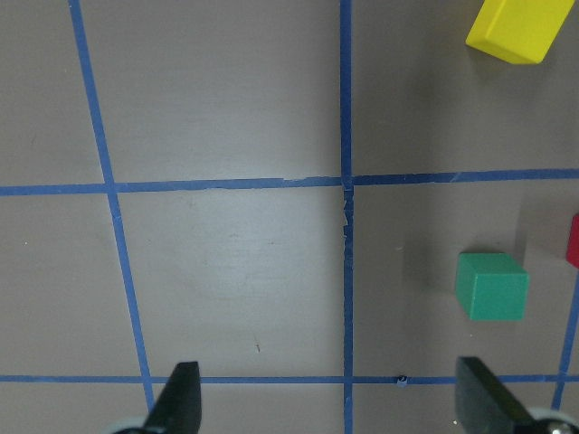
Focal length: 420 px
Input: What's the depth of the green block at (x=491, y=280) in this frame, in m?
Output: 0.385 m
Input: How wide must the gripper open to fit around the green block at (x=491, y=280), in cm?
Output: 6.6 cm
